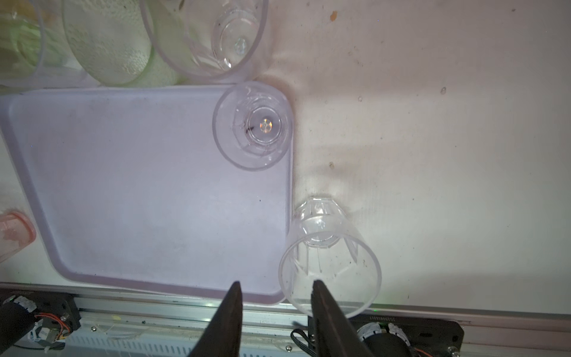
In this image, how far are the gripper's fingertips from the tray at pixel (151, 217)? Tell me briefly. Roughly 260 millimetres.
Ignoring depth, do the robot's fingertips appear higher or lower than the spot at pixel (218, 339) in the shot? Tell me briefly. The robot's fingertips are higher in the shot.
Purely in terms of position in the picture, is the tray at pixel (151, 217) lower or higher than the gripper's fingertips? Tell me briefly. The tray at pixel (151, 217) is higher in the picture.
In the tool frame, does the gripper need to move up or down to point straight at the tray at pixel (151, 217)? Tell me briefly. Move the gripper down.
